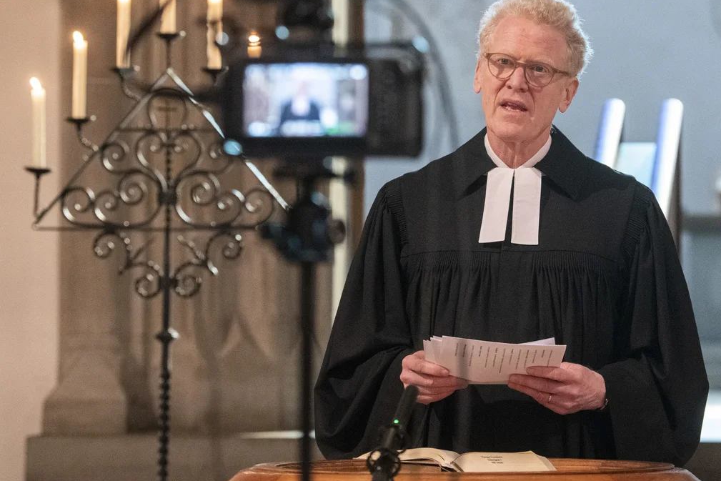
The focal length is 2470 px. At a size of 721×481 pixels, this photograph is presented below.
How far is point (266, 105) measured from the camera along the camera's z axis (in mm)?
3025

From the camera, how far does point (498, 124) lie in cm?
578

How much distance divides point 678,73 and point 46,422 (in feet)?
63.2

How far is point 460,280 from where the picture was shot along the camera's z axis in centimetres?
575

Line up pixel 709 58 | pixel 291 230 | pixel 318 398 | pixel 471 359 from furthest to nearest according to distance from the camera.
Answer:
pixel 709 58 → pixel 318 398 → pixel 471 359 → pixel 291 230

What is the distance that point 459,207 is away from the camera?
6.03 meters

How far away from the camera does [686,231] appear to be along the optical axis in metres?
22.2

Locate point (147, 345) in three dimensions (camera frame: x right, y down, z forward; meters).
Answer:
(-1.04, 0.51, 12.11)

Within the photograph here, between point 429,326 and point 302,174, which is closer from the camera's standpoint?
point 302,174

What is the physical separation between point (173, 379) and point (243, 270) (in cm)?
64

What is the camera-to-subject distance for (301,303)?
119 inches

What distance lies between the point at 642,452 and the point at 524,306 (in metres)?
0.45

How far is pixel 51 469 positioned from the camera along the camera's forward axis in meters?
11.6

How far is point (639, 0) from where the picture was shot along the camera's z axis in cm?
3072

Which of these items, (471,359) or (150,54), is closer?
(471,359)

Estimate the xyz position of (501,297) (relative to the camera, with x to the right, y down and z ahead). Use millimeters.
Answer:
(327, 132, 5720)

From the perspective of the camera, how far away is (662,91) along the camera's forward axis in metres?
30.1

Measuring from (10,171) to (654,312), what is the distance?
6911 millimetres

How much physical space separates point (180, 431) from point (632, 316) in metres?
6.47

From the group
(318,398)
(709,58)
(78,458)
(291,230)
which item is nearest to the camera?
(291,230)

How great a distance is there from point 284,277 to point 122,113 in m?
1.13

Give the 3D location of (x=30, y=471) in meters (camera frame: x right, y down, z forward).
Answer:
(-1.56, 1.09, 11.65)
